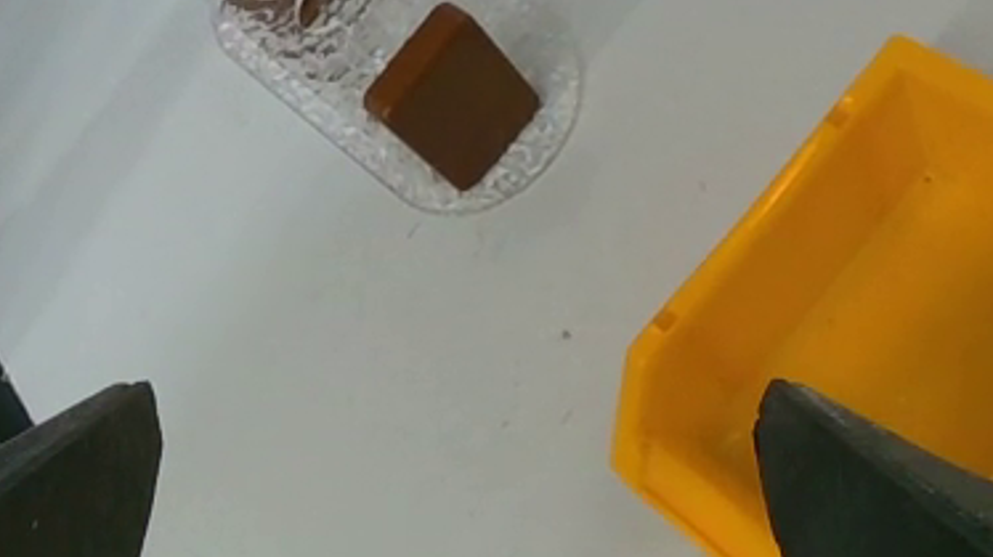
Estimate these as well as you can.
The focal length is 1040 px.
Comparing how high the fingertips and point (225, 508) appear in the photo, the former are higher.
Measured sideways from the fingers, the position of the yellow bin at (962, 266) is 186mm right.
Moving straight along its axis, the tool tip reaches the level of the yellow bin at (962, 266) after 166mm.
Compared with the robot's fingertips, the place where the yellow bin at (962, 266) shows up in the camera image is higher.
